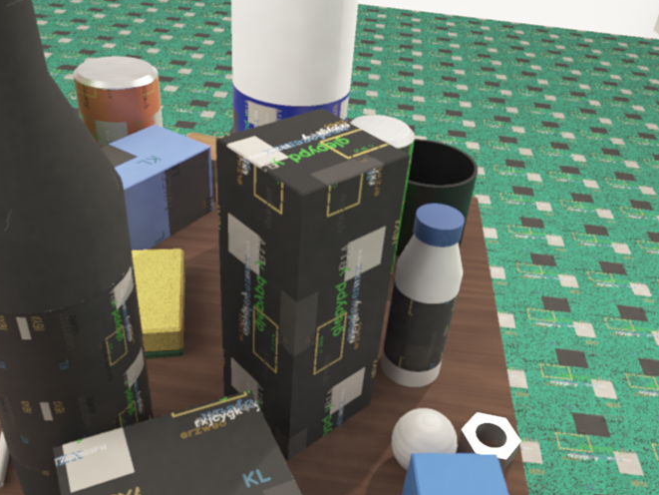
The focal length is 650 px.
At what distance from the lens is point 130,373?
32.8 cm

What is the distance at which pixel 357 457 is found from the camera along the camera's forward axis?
15.92 inches

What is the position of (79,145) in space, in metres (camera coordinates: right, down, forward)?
(-0.100, -0.041, 0.265)

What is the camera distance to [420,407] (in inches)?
17.38

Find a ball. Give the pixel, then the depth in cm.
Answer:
(422,435), 37.6 cm

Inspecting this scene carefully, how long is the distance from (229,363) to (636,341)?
176.4 centimetres

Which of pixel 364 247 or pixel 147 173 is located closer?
pixel 364 247

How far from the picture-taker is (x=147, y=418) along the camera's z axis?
1.184ft

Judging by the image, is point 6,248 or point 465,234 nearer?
point 6,248

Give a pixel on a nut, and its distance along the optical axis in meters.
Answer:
(491, 433), 0.418 meters

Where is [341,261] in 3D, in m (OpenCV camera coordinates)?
(0.006, 0.008, 0.336)

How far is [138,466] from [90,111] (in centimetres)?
38.6

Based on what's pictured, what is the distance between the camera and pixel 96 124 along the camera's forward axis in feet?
1.976

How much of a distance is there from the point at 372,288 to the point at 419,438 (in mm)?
93

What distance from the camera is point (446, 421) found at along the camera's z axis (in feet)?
1.268

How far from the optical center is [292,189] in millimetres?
295

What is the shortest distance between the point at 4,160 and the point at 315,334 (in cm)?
17.4

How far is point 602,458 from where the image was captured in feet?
4.974

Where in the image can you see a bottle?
(424, 297)
